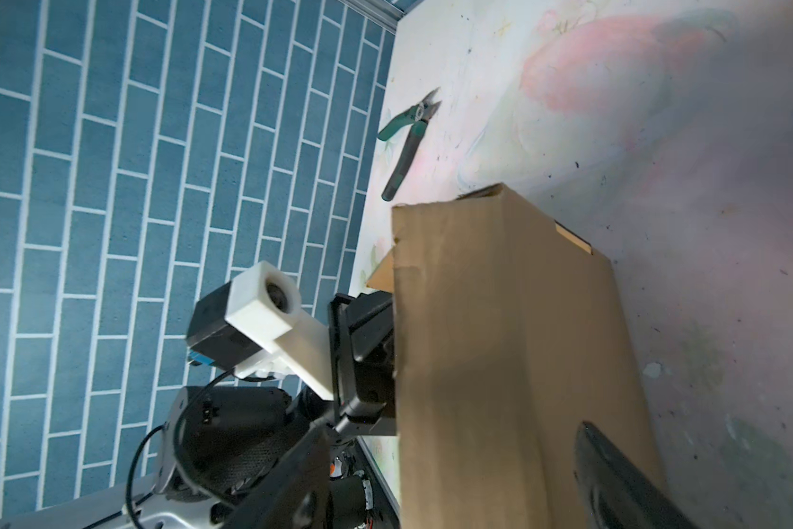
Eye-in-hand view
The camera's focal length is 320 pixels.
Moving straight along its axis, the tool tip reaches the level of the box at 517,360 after 2 cm.
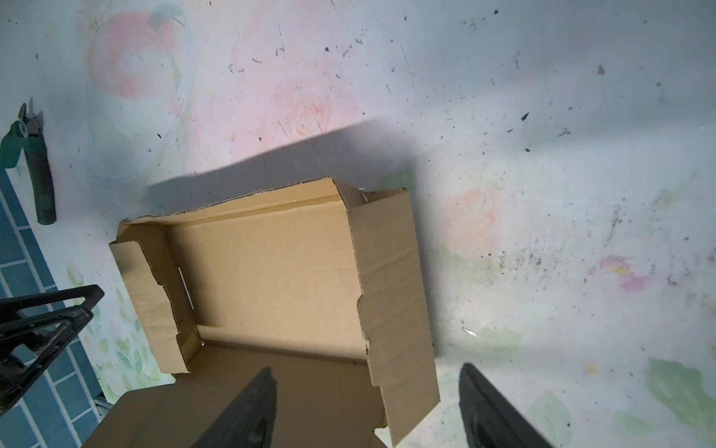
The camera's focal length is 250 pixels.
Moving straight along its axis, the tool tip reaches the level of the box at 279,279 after 16 cm.
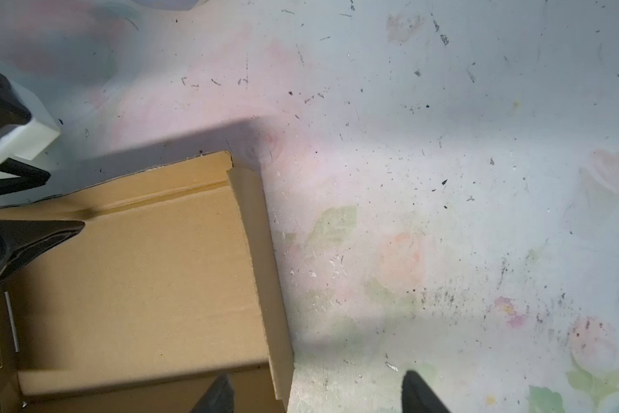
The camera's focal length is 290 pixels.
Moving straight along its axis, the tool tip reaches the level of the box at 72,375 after 13 cm.
